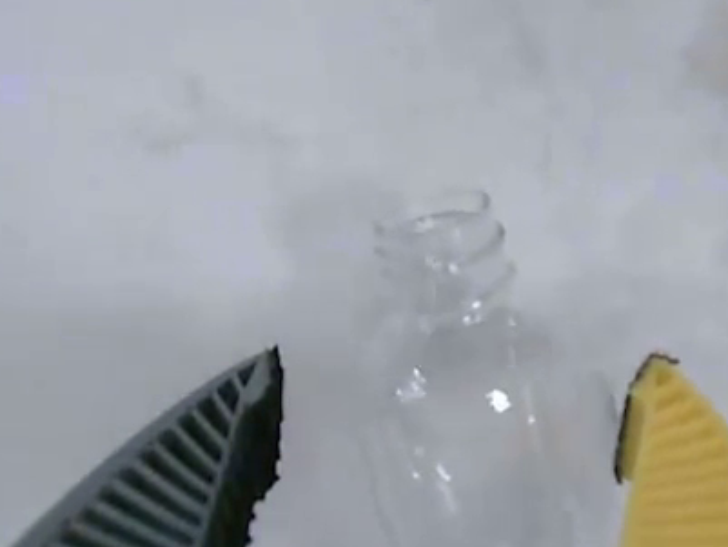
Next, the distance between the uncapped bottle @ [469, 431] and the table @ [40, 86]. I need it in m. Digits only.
0.105
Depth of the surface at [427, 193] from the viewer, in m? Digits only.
0.149
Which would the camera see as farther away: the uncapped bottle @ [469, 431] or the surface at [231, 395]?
uncapped bottle @ [469, 431]
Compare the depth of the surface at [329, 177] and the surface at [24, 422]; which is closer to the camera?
surface at [329, 177]
